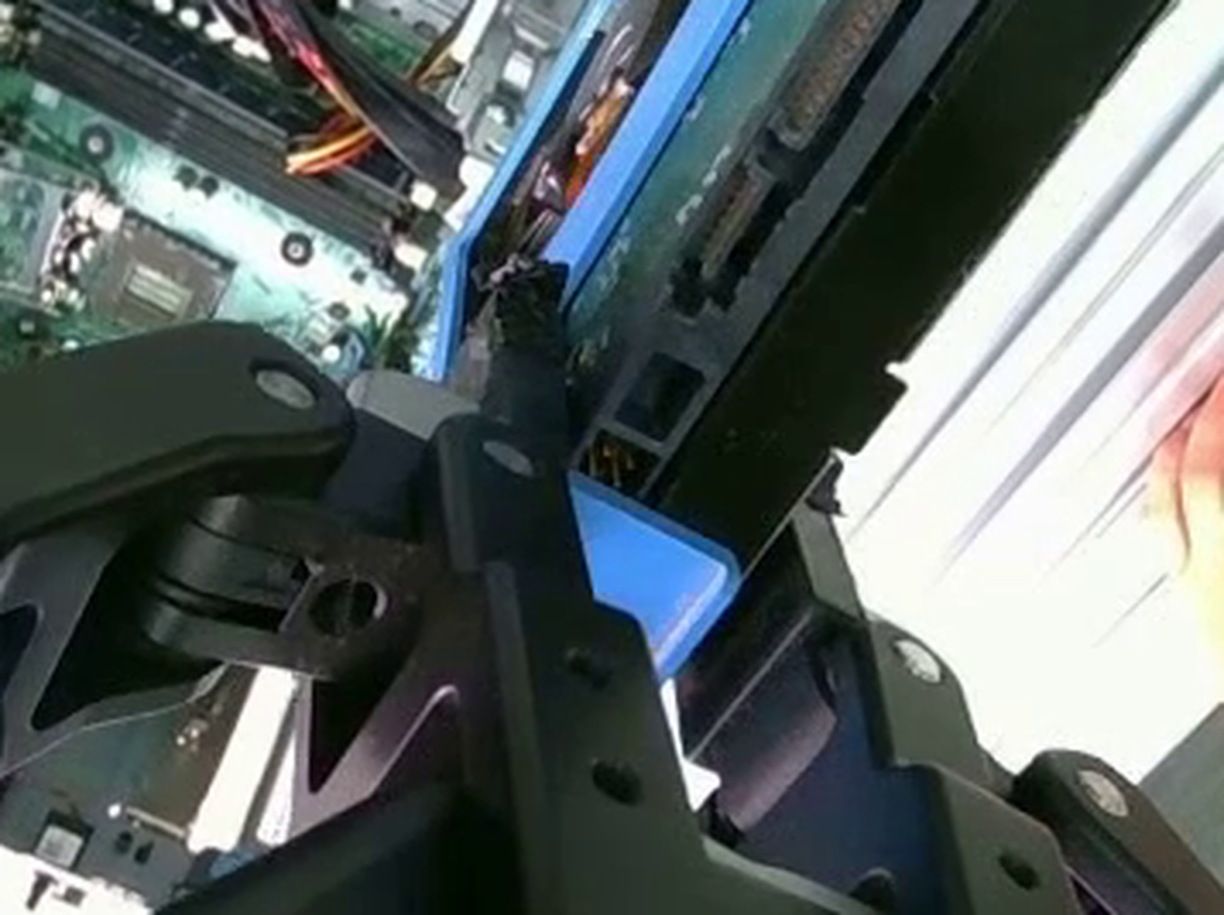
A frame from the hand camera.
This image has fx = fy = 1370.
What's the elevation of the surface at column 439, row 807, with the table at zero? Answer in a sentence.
It's 0.402 metres up.
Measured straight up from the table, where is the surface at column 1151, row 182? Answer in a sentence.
It's 0.000 metres up.
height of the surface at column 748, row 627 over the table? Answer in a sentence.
It's 0.350 metres up.
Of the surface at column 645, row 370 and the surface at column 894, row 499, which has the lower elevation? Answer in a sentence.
The surface at column 894, row 499 is lower.
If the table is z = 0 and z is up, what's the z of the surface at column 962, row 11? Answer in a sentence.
Its height is 0.350 metres.
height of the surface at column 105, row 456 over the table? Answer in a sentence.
Its height is 0.385 metres.
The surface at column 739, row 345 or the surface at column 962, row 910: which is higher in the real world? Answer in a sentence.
It's the surface at column 962, row 910.
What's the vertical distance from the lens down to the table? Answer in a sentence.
The camera is at 0.465 metres.
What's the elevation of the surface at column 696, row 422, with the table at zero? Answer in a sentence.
It's 0.347 metres up.
